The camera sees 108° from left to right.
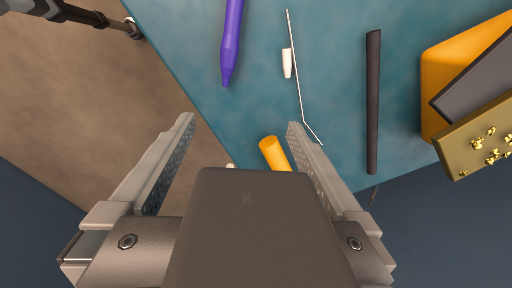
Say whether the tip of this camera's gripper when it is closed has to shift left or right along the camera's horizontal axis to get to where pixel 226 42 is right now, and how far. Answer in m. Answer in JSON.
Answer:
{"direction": "left", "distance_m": 0.035}

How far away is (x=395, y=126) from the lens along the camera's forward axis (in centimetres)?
44.0

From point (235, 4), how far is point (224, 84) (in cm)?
11.9

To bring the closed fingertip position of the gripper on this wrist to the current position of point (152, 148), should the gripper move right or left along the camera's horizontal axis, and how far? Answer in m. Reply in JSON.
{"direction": "left", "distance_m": 0.047}

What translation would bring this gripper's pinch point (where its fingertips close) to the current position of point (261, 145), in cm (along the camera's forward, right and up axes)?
(24.0, 2.4, -2.0)

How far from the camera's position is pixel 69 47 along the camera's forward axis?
942 millimetres

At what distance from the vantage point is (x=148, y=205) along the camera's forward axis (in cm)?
8.0

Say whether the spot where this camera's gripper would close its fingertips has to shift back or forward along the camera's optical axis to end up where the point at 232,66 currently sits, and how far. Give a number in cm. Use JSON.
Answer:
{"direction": "forward", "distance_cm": 15.4}

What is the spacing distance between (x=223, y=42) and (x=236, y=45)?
0.02 meters

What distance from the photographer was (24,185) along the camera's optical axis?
1.26 metres

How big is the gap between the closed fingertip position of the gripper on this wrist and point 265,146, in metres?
0.23

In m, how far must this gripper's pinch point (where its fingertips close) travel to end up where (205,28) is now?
0.24

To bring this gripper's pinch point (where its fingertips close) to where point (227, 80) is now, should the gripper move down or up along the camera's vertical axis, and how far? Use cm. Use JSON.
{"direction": "up", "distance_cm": 9.7}

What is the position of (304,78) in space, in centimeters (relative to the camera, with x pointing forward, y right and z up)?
(36.7, 9.5, 12.8)

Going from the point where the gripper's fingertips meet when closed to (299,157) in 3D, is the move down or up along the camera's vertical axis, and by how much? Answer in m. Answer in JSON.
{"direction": "down", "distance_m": 0.026}

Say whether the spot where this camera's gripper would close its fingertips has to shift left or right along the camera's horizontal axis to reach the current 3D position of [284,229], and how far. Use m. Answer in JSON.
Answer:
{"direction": "right", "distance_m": 0.017}

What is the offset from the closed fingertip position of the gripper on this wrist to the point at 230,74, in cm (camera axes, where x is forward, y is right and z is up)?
(16.4, -3.3, 10.6)

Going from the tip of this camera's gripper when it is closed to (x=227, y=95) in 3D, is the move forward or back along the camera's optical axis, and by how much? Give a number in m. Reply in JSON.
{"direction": "forward", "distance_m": 0.206}

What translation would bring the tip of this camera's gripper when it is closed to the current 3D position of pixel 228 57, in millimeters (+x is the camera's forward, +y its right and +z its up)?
(143, -33, 126)
